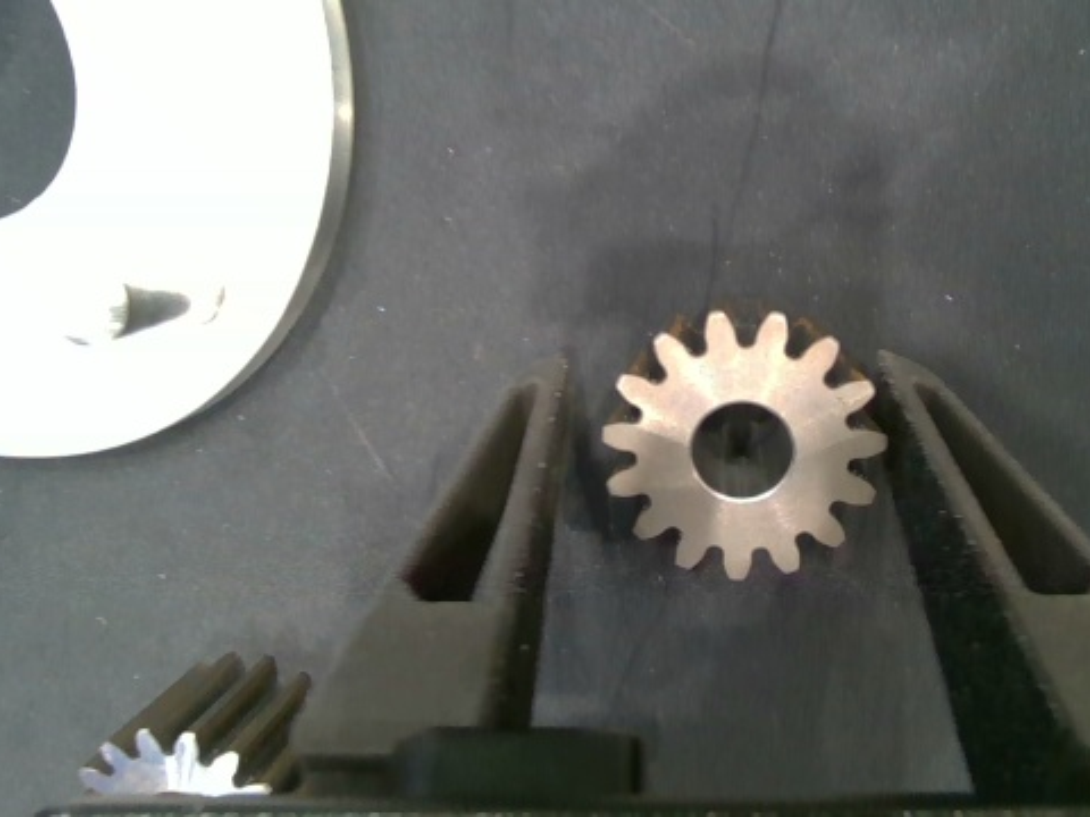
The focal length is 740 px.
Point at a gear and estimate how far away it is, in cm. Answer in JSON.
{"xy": [743, 443], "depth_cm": 12.8}
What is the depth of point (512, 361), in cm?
13.6
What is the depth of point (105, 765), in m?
0.136
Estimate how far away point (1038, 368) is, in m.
0.128
